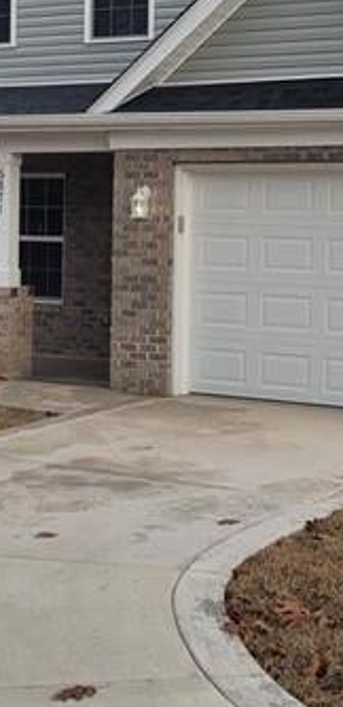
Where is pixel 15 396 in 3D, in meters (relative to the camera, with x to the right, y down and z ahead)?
(-1.55, 0.42, 13.22)

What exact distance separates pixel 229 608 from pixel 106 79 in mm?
10586

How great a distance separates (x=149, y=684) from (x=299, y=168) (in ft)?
25.8

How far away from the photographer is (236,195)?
42.7 ft

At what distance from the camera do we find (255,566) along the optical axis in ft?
23.0

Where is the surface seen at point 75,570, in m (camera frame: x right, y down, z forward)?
(-0.49, 1.10, 6.90)

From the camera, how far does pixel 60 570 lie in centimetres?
691

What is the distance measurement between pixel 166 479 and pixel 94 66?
806 centimetres

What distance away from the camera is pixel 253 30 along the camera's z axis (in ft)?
42.8

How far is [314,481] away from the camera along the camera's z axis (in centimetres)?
926

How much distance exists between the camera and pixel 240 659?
5.67 m

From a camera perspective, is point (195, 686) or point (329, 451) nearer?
point (195, 686)

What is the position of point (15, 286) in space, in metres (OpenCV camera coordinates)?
(-1.73, -0.74, 14.61)

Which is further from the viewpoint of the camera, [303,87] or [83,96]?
[83,96]

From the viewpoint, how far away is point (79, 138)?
13911 mm

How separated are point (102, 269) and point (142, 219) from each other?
3306 mm

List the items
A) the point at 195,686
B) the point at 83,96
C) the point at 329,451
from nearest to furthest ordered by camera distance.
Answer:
the point at 195,686 → the point at 329,451 → the point at 83,96

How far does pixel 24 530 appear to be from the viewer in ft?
25.3

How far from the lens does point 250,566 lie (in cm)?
703

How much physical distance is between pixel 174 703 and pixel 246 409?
7.46 m

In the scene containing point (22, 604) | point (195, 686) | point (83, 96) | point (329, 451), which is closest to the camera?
point (195, 686)

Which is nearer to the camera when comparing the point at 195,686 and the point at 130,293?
the point at 195,686

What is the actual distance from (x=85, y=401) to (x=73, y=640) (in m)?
7.14
